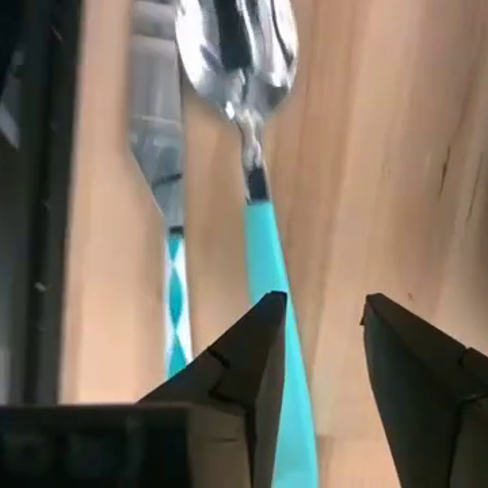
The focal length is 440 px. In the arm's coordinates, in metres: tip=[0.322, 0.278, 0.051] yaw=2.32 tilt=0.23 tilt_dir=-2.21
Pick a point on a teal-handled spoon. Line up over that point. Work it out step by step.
Teal-handled spoon: at (255, 161)
Spot straight below the gripper: (325, 270)
Offset right in the picture ≈ -0.026 m
Offset up in the picture ≈ 0.041 m
Picture right, in the arm's axes = (cos(yaw), sin(yaw)) = (cos(2.32), sin(2.32)) = (-0.681, 0.732)
Picture up, in the arm's axes = (-sin(yaw), cos(yaw)) = (-0.732, -0.681)
Move = offset right * picture right + offset up * picture up = -0.026 * (-0.681, 0.732) + 0.041 * (-0.732, -0.681) = (-0.012, -0.047) m
Target = tip + move = (0.322, 0.278) + (-0.012, -0.047) = (0.310, 0.231) m
Distance to move = sqrt((-0.012)^2 + (-0.047)^2) = 0.049 m
Already lined up (within 0.02 m)? 0.049 >= 0.02, so no
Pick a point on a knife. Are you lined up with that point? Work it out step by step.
Knife: at (161, 204)
Spot straight below the gripper: (325, 270)
Offset right in the picture ≈ -0.060 m
Offset up in the picture ≈ 0.026 m
Picture right, in the arm's axes = (cos(yaw), sin(yaw)) = (cos(2.32), sin(2.32)) = (-0.681, 0.732)
Picture up, in the arm's axes = (-sin(yaw), cos(yaw)) = (-0.732, -0.681)
Move = offset right * picture right + offset up * picture up = -0.060 * (-0.681, 0.732) + 0.026 * (-0.732, -0.681) = (0.022, -0.062) m
Target = tip + move = (0.322, 0.278) + (0.022, -0.062) = (0.344, 0.216) m
Distance to move = sqrt(0.022^2 + (-0.062)^2) = 0.066 m
Lined up (within 0.02 m)? 0.066 >= 0.02, so no
